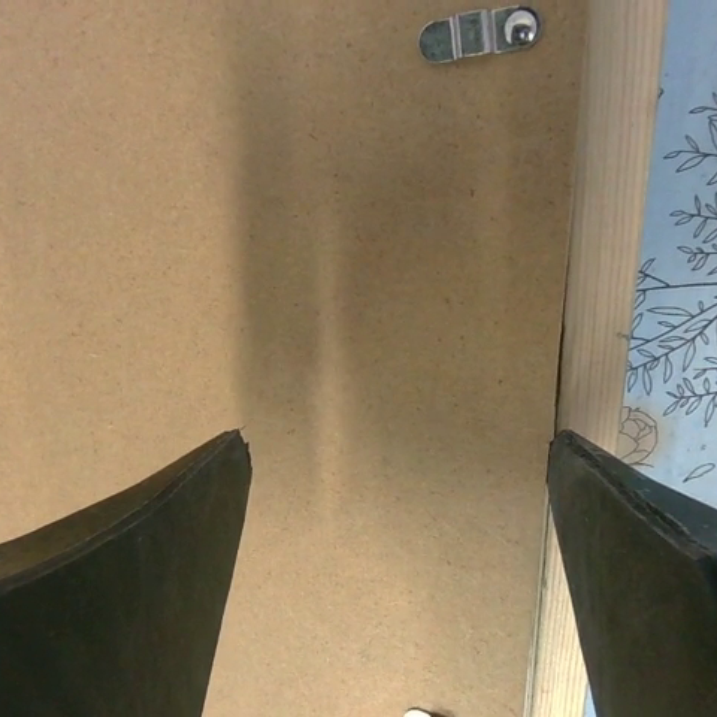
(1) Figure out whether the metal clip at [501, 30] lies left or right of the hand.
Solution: right
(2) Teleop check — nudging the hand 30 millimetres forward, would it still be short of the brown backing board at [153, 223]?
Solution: yep
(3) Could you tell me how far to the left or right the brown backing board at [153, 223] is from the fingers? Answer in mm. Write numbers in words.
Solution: left by sixty-six millimetres
